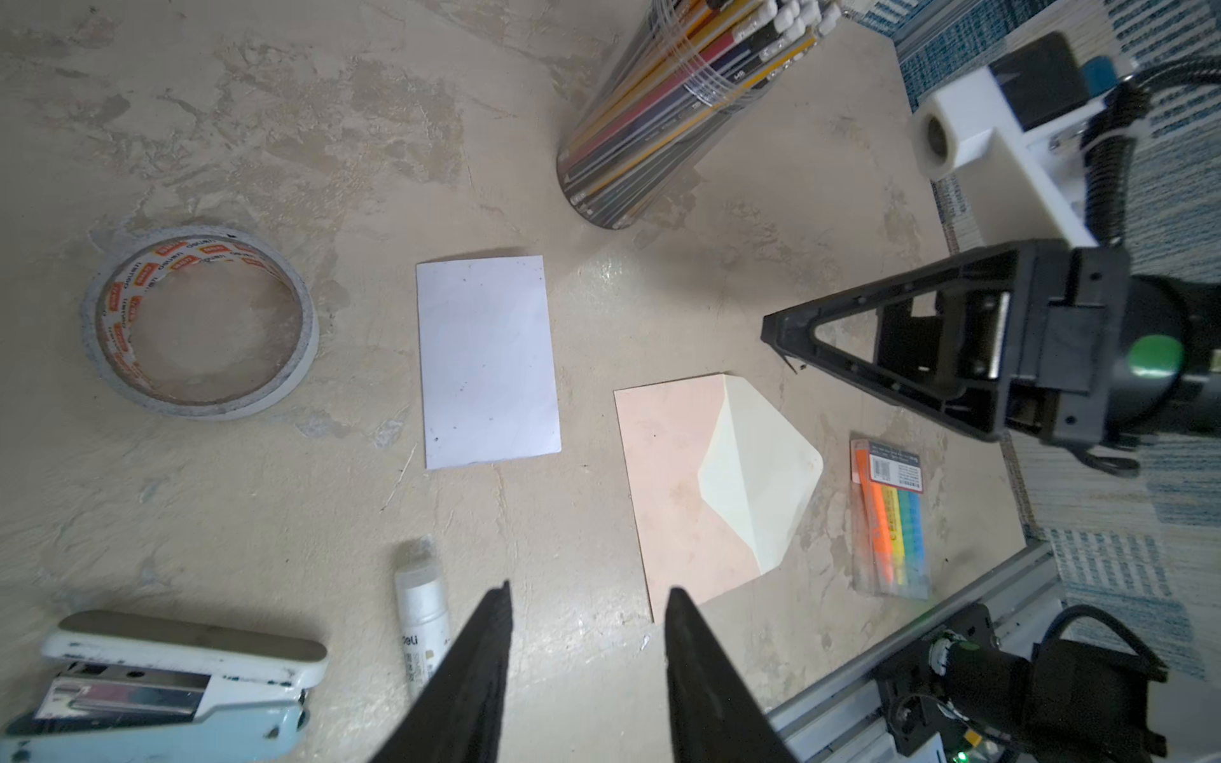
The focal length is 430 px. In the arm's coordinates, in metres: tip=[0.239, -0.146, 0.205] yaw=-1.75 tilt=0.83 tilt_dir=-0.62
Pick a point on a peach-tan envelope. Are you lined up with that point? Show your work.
Peach-tan envelope: pixel (675, 482)
Where the gripper would land if it went straight down: (447, 537)
Offset right in the picture ≈ 0.170 m
Offset up in the picture ≈ 0.033 m
Picture right, in the arm's axes = (cos(yaw), sin(yaw)) = (cos(-1.75), sin(-1.75)) = (-0.178, -0.984)
Picture up, in the arm's axes = (-sin(yaw), cos(yaw)) = (0.984, -0.178)
Move = offset right × picture right + offset up × picture up = 0.170 × (-0.178, -0.984) + 0.033 × (0.984, -0.178) = (0.002, -0.173) m
Target = tip + move = (0.239, -0.146) + (0.002, -0.173) = (0.241, -0.319) m
Length of the move = √(0.002² + (-0.173)²) = 0.173 m
Lined up (within 0.02 m)? 0.173 ≥ 0.02, so no
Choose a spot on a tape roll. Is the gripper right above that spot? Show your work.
Tape roll: pixel (198, 323)
Where the gripper would land if it went straight down: (447, 537)
Offset right in the picture ≈ -0.137 m
Offset up in the picture ≈ 0.106 m
Picture right, in the arm's axes = (cos(yaw), sin(yaw)) = (cos(-1.75), sin(-1.75)) = (-0.178, -0.984)
Picture up, in the arm's axes = (-sin(yaw), cos(yaw)) = (0.984, -0.178)
Move = offset right × picture right + offset up × picture up = -0.137 × (-0.178, -0.984) + 0.106 × (0.984, -0.178) = (0.129, 0.116) m
Target = tip + move = (0.239, -0.146) + (0.129, 0.116) = (0.368, -0.030) m
Length of the move = √(0.129² + 0.116²) = 0.173 m
Lined up (within 0.02 m)? 0.173 ≥ 0.02, so no
